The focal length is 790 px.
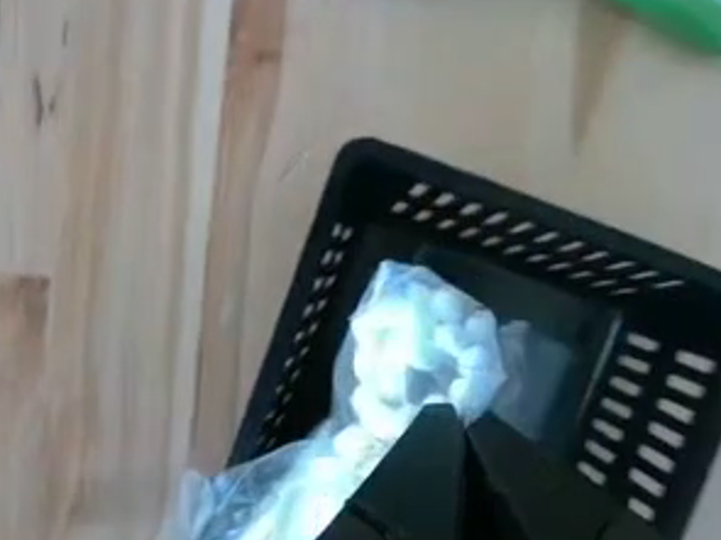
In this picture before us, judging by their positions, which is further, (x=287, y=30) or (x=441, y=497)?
(x=287, y=30)

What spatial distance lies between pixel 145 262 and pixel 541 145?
122 millimetres

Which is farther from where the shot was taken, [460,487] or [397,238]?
[397,238]

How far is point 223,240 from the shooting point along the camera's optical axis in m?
0.23

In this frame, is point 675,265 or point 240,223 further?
point 240,223

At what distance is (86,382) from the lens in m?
0.23

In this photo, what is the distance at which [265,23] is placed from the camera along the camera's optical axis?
0.23m

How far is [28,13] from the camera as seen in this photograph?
222 mm

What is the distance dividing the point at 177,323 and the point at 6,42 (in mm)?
90

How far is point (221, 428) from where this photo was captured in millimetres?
235

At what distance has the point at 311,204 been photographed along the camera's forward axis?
9.22 inches

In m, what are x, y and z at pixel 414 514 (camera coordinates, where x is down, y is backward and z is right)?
(0.022, -0.071, 0.005)

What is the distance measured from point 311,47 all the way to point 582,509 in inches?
7.22

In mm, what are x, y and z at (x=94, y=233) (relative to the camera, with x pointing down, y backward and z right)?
(-10, -228, -76)

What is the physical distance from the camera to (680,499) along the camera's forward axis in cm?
20.1

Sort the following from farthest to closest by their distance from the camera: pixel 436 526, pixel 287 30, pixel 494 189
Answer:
pixel 287 30, pixel 494 189, pixel 436 526

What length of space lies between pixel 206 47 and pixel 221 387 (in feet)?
0.32

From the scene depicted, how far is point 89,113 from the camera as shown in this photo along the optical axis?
0.23 m

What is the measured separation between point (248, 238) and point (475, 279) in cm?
6.8

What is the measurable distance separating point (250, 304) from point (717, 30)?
0.503ft

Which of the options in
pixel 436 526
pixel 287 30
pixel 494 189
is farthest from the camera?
pixel 287 30

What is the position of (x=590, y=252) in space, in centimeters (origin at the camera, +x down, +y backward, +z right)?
(-0.4, -19.4, 5.6)

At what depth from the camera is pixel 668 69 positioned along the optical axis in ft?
0.79
